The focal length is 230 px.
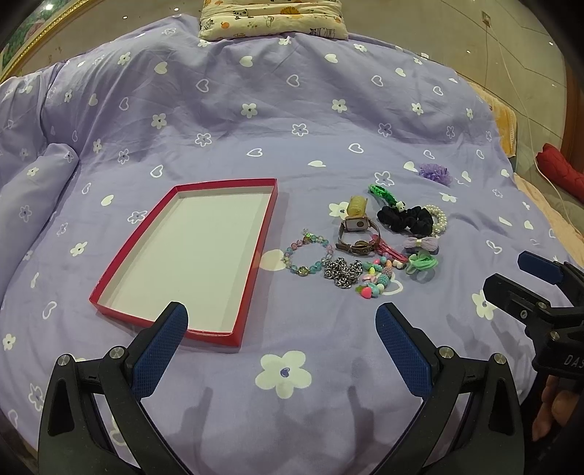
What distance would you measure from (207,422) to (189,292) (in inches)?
6.14

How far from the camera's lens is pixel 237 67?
45.8 cm

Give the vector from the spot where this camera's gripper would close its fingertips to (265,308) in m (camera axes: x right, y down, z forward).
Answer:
(-0.016, 0.035, 0.093)

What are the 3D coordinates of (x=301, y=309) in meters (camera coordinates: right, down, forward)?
(0.020, 0.070, 0.219)

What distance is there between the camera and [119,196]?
416 millimetres

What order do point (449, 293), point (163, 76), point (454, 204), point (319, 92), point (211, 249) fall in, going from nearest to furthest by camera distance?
point (449, 293) → point (211, 249) → point (454, 204) → point (163, 76) → point (319, 92)

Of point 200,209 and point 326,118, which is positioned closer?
point 200,209

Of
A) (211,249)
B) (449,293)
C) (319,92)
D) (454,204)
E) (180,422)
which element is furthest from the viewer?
(319,92)

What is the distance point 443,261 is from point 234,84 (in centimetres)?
59.6

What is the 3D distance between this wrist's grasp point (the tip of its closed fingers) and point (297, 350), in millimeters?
72

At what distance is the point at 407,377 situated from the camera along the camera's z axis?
0.07 meters

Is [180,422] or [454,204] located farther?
[454,204]

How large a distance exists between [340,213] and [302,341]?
215 millimetres

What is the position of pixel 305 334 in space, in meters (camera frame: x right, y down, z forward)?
(0.022, 0.087, 0.195)

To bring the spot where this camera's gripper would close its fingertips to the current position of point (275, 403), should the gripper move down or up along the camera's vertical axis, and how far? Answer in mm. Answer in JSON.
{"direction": "down", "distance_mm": 84}

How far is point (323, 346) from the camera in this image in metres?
0.18

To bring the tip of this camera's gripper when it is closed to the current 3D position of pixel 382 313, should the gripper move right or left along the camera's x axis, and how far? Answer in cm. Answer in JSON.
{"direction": "right", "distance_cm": 5.0}

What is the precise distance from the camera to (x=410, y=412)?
11.7 cm

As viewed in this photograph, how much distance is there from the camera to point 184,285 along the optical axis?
0.26 metres

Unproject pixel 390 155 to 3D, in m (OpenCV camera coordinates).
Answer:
(0.273, -0.214, 0.490)

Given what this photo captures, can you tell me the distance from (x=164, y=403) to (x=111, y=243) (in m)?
0.30

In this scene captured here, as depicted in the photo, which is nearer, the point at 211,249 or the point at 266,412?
the point at 266,412

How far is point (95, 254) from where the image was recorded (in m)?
0.29

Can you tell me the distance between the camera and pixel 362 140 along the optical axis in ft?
1.70

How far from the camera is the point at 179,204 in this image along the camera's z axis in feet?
1.32

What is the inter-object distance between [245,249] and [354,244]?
0.14 metres

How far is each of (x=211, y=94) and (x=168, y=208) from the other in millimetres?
320
